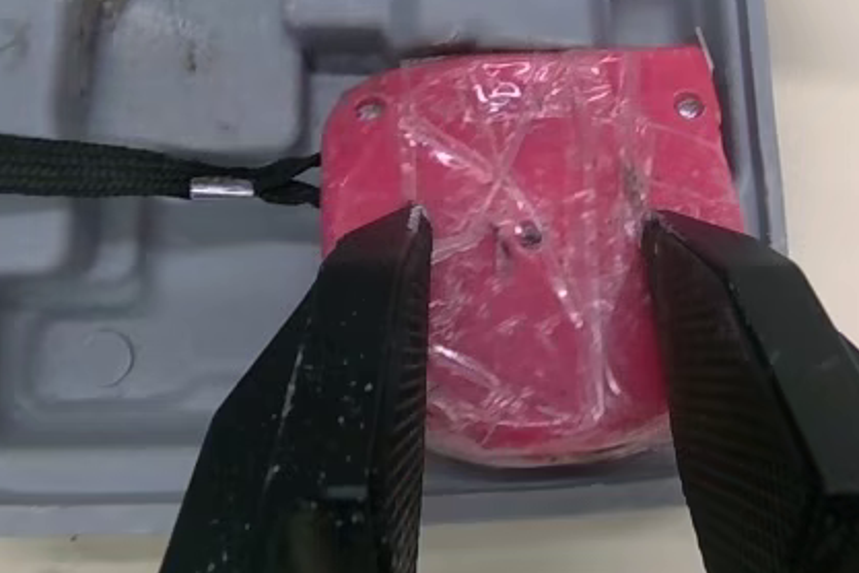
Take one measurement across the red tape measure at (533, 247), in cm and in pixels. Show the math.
Actual size ≈ 5.6 cm
Opposite edges: (519, 51), (550, 464)
Apparent size = √((550 - 519)² + (464 - 51)²) = 414 px
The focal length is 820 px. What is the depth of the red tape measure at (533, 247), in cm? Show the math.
Distance = focal length · actual size / apparent size = 820 · 5.6 / 414 = 11.1 cm
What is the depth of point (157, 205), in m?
0.12
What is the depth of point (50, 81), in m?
0.12
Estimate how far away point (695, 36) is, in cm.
13.5
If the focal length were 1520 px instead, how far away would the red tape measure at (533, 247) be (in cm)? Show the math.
Distance = focal length · actual size / apparent size = 1520 · 5.6 / 414 = 20.6 cm
